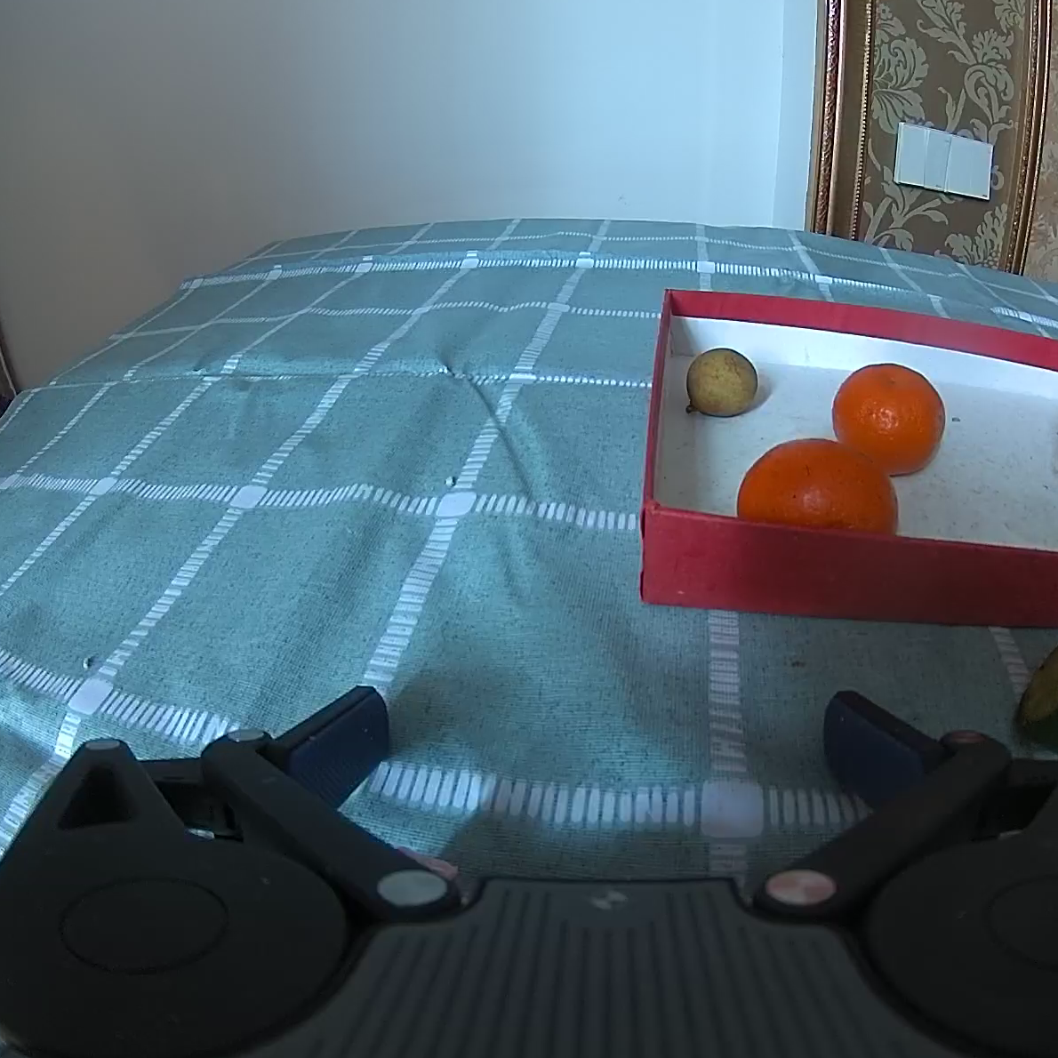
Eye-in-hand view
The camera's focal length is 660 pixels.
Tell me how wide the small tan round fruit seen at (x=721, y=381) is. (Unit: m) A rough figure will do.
0.03 meters.
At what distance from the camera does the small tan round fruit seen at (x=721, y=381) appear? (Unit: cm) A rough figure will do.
26 centimeters.
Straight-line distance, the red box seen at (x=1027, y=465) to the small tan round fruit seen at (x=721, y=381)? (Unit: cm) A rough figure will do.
15 centimeters.
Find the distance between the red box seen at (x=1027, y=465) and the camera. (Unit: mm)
252 millimeters.
